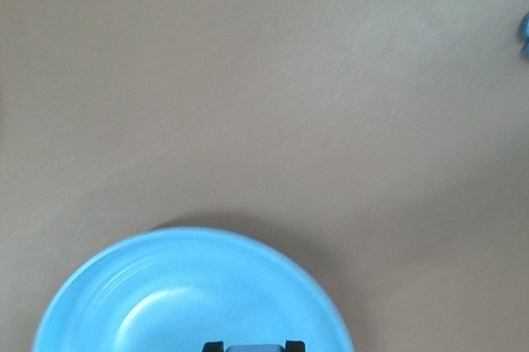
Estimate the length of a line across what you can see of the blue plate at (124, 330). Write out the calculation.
Physical size ~ 17.9 cm
Opposite edges: (37, 333), (336, 310)
Size in pixels = sqrt((336 - 37)**2 + (333 - 310)**2) = 300 px
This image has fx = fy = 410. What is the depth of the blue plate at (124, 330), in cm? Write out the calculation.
Depth = focal length * physical size / size in pixels = 410 * 17.9 / 300 = 24.5 cm
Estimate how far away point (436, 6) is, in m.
0.238
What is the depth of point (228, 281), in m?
0.255
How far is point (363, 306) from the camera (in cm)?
26.3
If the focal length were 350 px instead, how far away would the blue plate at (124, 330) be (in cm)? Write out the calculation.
Depth = focal length * physical size / size in pixels = 350 * 17.9 / 300 = 20.9 cm
